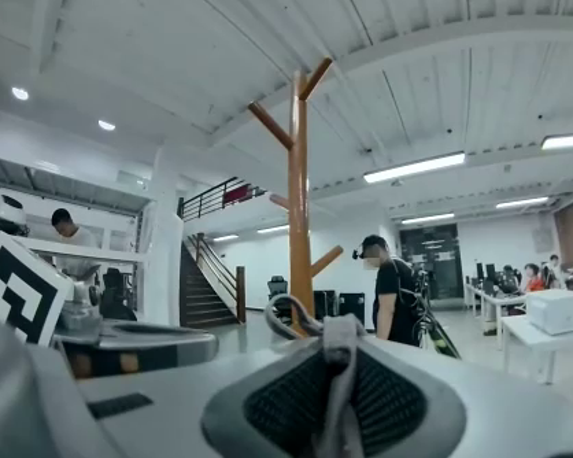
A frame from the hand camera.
distance camera to the coat stand at column 300, row 202: 0.31 metres
